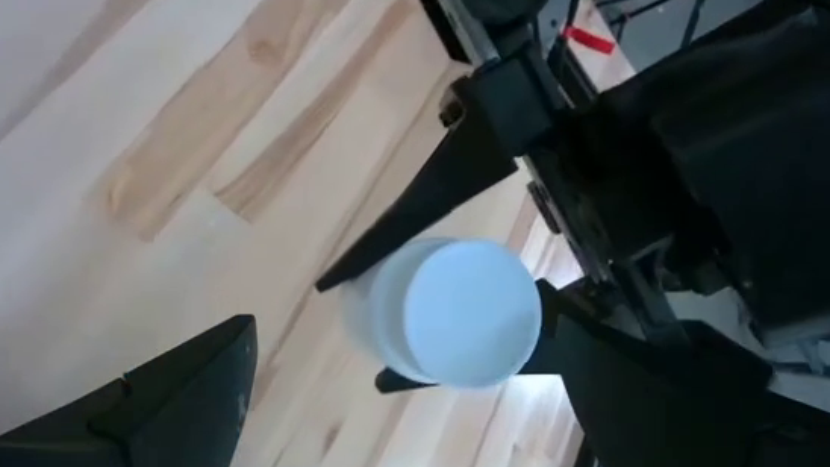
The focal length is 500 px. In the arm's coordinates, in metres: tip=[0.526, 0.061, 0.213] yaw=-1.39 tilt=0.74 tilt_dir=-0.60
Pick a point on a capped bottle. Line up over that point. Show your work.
Capped bottle: at (459, 311)
Spot straight below the gripper: (413, 338)
Offset right in the picture ≈ 0.011 m
Offset up in the picture ≈ 0.007 m
Picture right, in the arm's axes = (cos(yaw), sin(yaw)) = (cos(-1.39), sin(-1.39)) = (0.180, -0.984)
Picture up, in the arm's axes = (-sin(yaw), cos(yaw)) = (0.984, 0.180)
Move = offset right × picture right + offset up × picture up = 0.011 × (0.180, -0.984) + 0.007 × (0.984, 0.180) = (0.009, -0.010) m
Target = tip + move = (0.526, 0.061) + (0.009, -0.010) = (0.535, 0.051) m
Distance to move = √(0.009² + (-0.010)²) = 0.013 m
Already lined up (within 0.02 m)? 0.013 < 0.02, so yes
